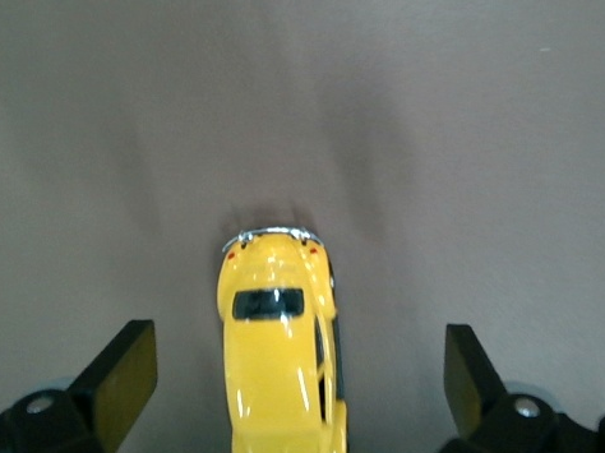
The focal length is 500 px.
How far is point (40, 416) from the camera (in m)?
0.101
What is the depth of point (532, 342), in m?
0.208
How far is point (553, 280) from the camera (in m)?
0.206
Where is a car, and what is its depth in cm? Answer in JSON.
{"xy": [277, 351], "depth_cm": 17.3}
